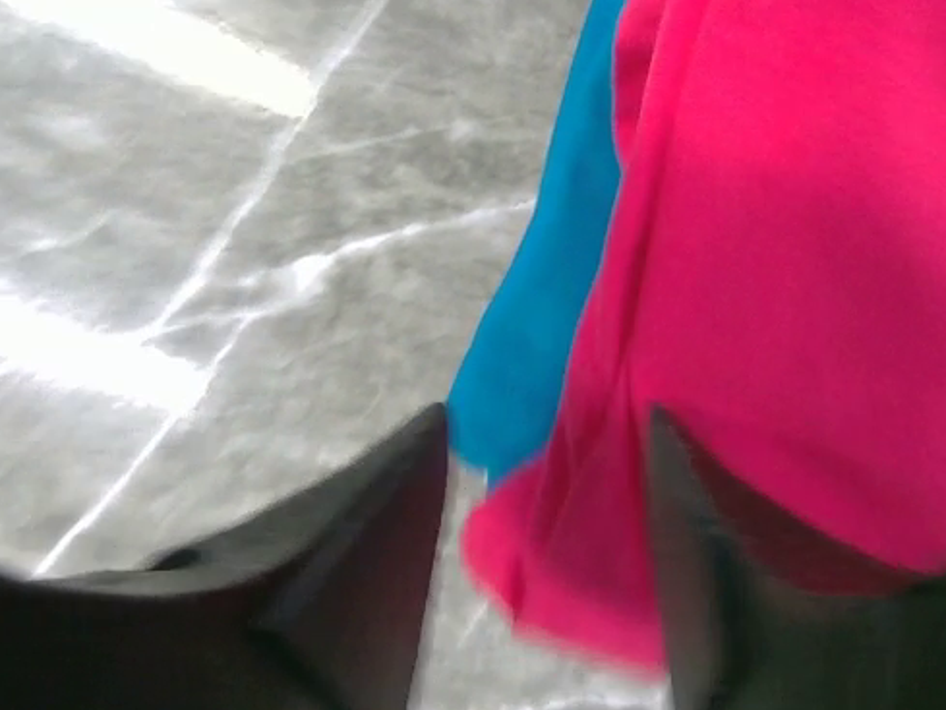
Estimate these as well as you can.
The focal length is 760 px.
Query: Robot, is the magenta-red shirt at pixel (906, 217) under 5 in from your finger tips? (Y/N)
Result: Y
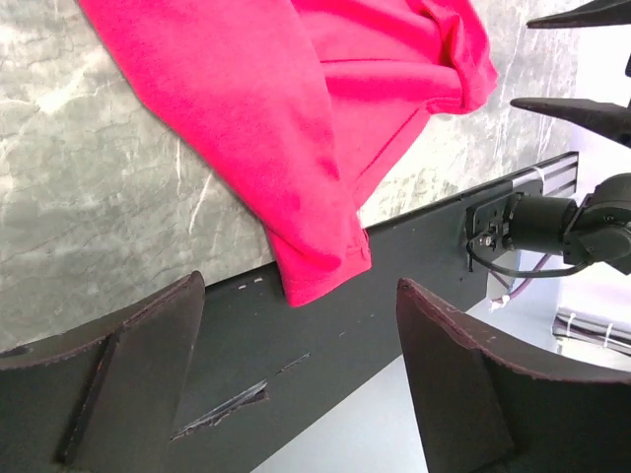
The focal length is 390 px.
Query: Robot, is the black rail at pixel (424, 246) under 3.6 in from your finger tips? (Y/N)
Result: N
